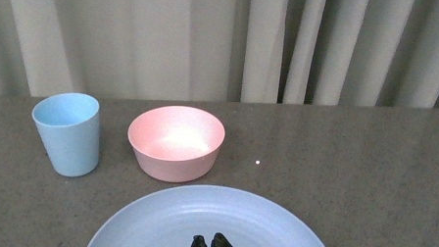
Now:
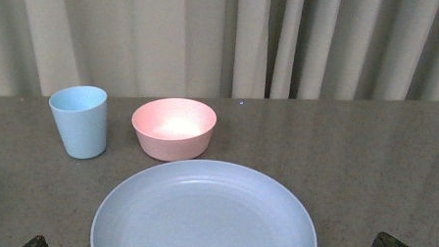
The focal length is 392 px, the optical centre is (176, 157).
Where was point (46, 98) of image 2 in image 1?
[34, 100]
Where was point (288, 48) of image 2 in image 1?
[306, 50]
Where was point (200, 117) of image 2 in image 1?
[206, 130]
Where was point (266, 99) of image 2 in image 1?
[279, 104]
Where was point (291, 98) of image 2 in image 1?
[307, 103]
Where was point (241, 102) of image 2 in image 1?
[251, 108]
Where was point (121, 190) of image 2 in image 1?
[114, 224]
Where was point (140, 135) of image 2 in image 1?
[137, 152]
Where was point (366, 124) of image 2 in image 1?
[392, 138]
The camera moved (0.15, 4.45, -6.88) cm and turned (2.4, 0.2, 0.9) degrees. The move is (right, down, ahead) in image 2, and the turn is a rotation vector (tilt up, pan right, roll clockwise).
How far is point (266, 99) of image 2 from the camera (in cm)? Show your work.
Match in image 1: (279, 104)
Lens distortion: small
Without the rotation = (279, 104) rotated by (-2.4, -0.2, -0.9) degrees = (276, 119)
Shift in y = 119 - 99 = 20 px
Pixels from centre = 119 - 157 = -38 px
Depth = (focal length * move down - pixels from centre * move ahead) / shift = (392 * 4.45 - (-38) * (-6.88)) / 20 = (1744.4 - 261.44) / 20 = 1482.96 / 20 = 74.1 cm
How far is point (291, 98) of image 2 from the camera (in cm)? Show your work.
Match in image 1: (307, 103)
Lens distortion: small
Without the rotation = (307, 103) rotated by (-2.4, -0.2, -0.9) degrees = (304, 118)
Shift in y = 118 - 98 = 20 px
Pixels from centre = 118 - 157 = -39 px
Depth = (focal length * move down - pixels from centre * move ahead) / shift = (392 * 4.45 - (-39) * (-6.88)) / 20 = (1744.4 - 268.32) / 20 = 1476.08 / 20 = 73.8 cm
